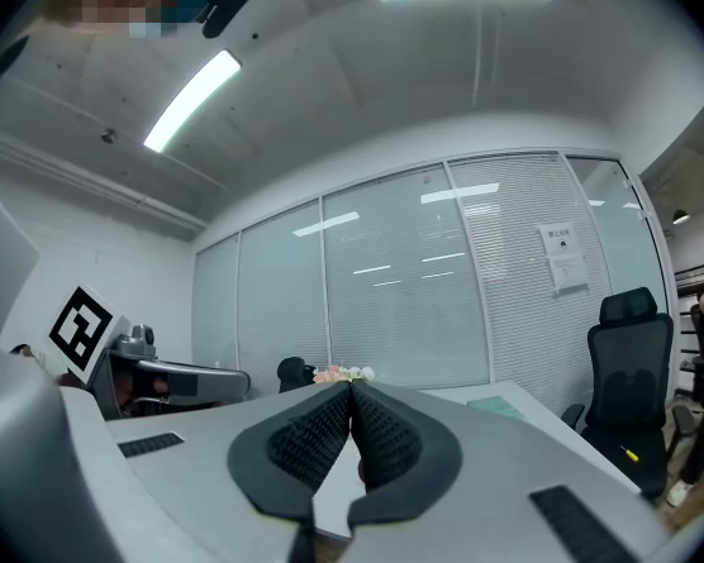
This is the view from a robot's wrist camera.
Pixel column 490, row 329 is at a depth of 42.2 inches.
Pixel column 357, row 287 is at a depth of 57.4 inches.
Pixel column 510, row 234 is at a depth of 44.4 inches.
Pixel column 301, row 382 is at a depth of 41.4 inches.
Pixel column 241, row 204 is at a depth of 87.0 inches.
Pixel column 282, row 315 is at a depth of 64.8 inches.
